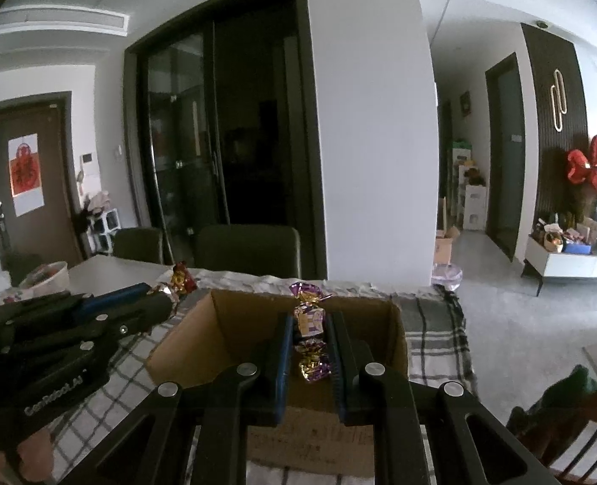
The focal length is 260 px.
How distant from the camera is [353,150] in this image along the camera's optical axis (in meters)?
1.193

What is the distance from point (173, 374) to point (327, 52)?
4.516ft

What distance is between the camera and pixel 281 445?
0.181 m

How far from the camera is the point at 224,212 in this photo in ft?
5.515

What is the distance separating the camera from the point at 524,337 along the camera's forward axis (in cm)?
105.9

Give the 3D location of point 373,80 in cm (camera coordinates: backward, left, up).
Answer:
(-103.6, -34.5, 77.4)

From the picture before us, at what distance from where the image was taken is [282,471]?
0.206m

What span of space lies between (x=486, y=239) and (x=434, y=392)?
3.256 m

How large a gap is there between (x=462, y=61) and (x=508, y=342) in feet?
10.667

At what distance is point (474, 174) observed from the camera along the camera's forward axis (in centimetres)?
280.0

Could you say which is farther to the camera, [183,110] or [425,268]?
[183,110]

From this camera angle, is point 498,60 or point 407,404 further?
point 498,60

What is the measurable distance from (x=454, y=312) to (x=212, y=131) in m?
1.610

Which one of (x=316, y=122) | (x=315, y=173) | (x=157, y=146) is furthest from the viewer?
(x=157, y=146)

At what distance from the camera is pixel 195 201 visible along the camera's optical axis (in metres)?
1.754

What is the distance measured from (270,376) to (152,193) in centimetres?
214.3

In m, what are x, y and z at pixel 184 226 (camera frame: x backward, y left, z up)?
(-1.871, 0.871, 0.126)

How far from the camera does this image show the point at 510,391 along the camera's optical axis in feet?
2.561

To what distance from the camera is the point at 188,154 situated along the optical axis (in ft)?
5.357

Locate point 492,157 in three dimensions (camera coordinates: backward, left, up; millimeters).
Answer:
(-2344, -2266, 1022)

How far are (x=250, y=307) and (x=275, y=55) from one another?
1565 millimetres

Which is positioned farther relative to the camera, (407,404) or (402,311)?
(402,311)

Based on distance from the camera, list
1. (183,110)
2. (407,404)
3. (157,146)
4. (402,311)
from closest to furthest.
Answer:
(407,404) < (402,311) < (183,110) < (157,146)
